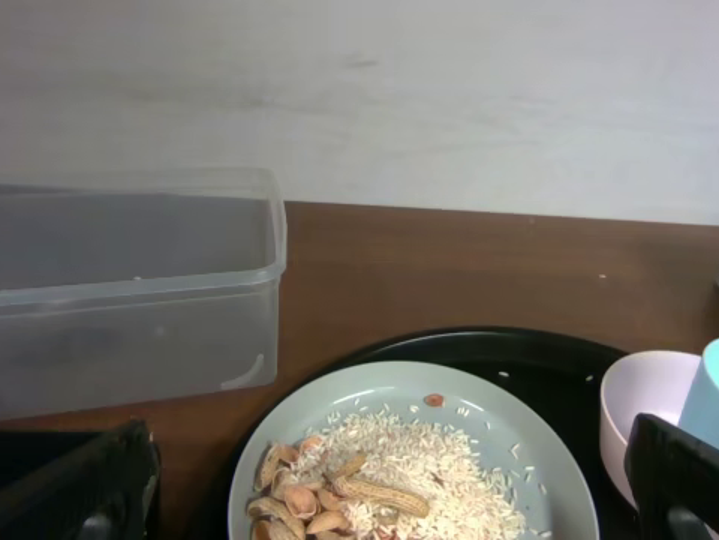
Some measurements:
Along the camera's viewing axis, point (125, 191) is 17 in out.
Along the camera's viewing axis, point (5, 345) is 11 in out.
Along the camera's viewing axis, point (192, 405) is 13 in out.
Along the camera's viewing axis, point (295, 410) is 12 in out.
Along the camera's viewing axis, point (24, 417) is 13 in out.
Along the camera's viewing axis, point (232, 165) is 24 in out.
